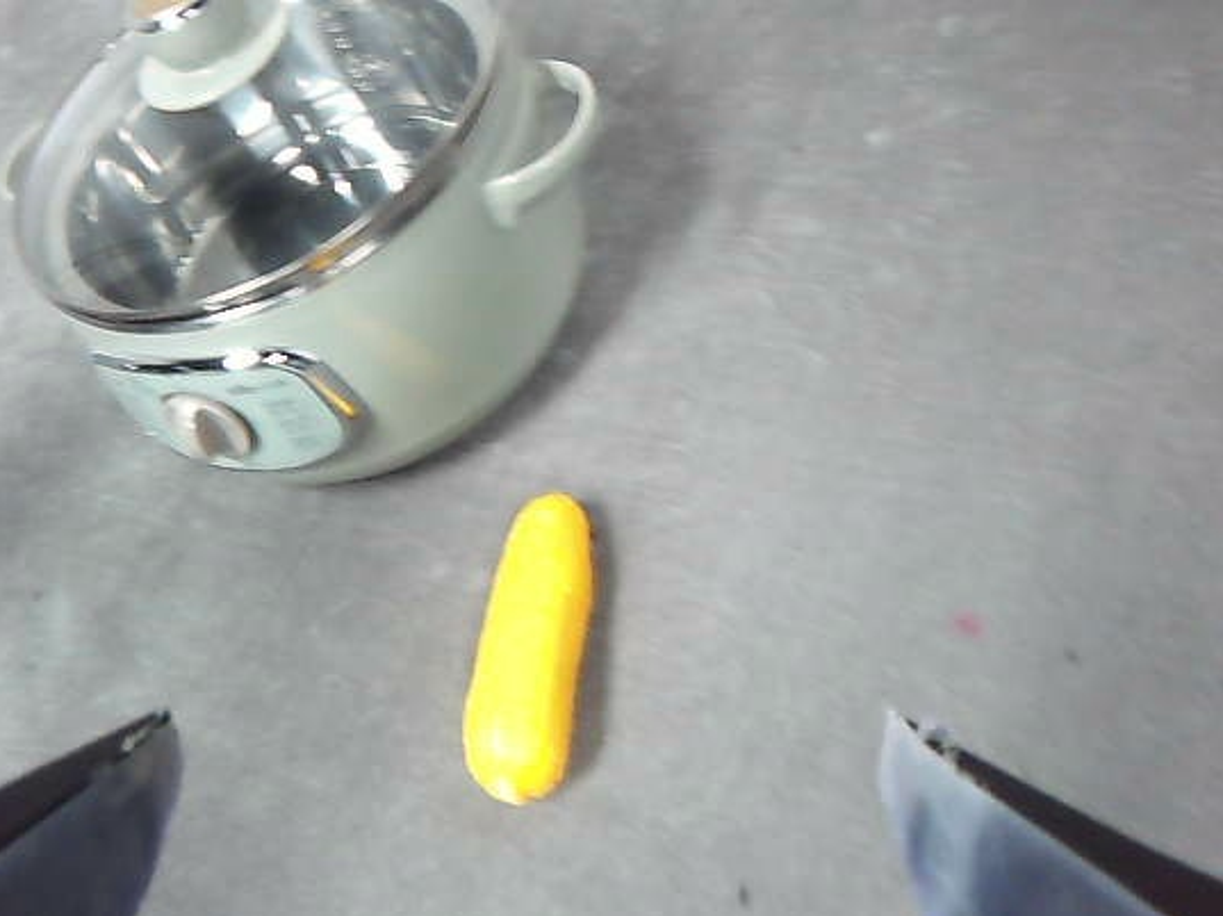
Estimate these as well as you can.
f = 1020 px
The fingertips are 27 cm off the table.
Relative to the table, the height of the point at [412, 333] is 10 cm.
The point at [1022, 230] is 0 cm above the table.
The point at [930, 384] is 0 cm above the table.
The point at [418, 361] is 9 cm above the table.
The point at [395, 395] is 8 cm above the table.
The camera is 39 cm above the table.
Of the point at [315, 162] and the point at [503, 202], the point at [503, 202] is higher.
